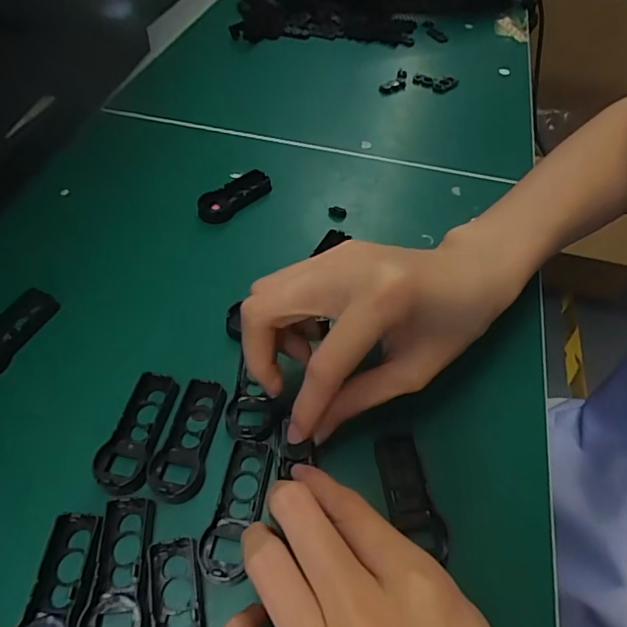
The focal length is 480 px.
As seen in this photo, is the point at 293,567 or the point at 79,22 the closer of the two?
the point at 293,567

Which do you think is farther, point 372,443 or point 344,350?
point 372,443

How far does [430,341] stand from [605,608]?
0.183 meters

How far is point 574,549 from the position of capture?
277 mm

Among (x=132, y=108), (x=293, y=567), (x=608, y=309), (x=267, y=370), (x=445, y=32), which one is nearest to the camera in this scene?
(x=293, y=567)

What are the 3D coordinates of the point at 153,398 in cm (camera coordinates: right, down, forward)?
(-7.8, 4.1, 23.2)

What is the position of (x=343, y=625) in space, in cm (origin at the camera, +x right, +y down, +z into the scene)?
(0.8, 8.8, 13.4)

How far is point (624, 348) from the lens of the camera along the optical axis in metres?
1.075

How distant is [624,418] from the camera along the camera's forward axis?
0.339m

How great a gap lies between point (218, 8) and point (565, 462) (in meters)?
0.554

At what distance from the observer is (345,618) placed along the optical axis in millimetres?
135

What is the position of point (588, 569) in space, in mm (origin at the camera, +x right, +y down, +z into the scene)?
(153, 143, 265)

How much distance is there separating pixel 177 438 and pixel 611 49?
144.0 cm

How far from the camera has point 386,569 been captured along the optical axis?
0.476 ft

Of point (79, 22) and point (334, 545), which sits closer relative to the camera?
point (334, 545)

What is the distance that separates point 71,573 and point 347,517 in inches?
4.41

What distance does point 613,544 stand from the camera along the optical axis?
0.883 ft

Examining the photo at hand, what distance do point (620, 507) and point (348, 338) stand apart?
0.755ft

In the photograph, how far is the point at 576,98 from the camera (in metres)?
1.213

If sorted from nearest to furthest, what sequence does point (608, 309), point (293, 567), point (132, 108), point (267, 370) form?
1. point (293, 567)
2. point (267, 370)
3. point (132, 108)
4. point (608, 309)

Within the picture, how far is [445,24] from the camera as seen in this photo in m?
0.505

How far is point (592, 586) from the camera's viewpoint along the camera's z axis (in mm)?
258

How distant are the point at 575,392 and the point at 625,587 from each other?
93.6cm
